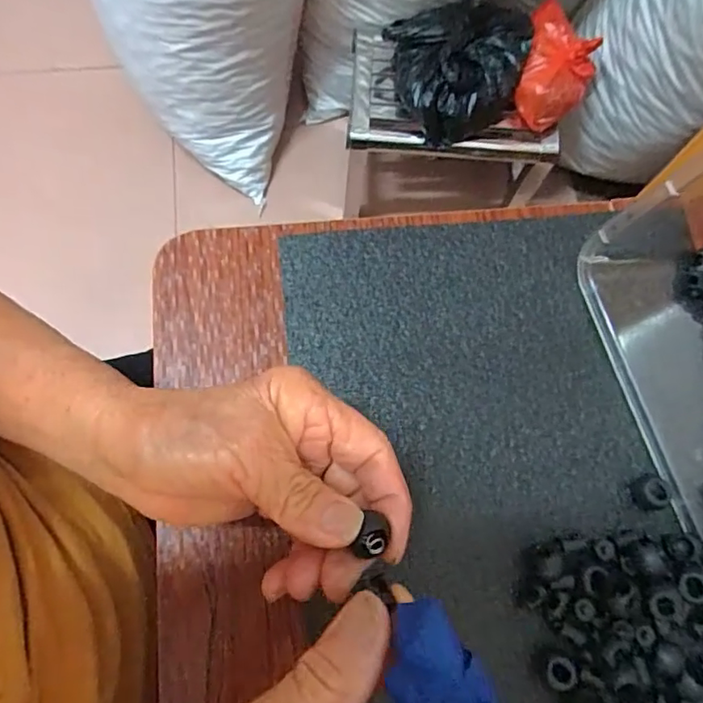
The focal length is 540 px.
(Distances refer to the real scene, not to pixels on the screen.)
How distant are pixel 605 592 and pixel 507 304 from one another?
0.156m

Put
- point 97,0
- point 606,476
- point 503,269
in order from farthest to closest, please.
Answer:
point 97,0 > point 503,269 > point 606,476

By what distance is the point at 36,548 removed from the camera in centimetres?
27.3

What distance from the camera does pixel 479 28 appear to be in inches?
27.74

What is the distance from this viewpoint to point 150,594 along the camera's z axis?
1.041 ft

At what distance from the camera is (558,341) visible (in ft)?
1.020

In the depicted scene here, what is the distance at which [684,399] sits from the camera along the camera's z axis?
31.0 cm

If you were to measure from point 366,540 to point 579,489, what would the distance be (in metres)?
0.144

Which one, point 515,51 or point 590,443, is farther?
point 515,51

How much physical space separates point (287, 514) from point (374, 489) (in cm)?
3.6

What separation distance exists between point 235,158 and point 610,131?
0.577 m

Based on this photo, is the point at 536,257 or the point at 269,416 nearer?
the point at 269,416

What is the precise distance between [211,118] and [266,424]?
2.468 feet

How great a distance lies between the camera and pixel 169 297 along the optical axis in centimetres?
31.1

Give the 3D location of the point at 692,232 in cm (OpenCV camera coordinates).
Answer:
(20.8, -7.3, 33.6)

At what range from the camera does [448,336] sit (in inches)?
12.02

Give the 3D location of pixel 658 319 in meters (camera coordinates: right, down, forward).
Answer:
(0.179, -0.018, 0.319)

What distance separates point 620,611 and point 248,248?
272mm

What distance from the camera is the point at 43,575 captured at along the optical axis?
26.9 cm

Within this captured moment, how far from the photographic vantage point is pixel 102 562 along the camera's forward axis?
0.993ft

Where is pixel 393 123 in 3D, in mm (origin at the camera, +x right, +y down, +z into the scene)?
(57, -311, 745)

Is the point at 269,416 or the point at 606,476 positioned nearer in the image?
the point at 269,416

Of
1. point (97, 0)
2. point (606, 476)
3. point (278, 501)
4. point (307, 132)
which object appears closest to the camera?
point (278, 501)
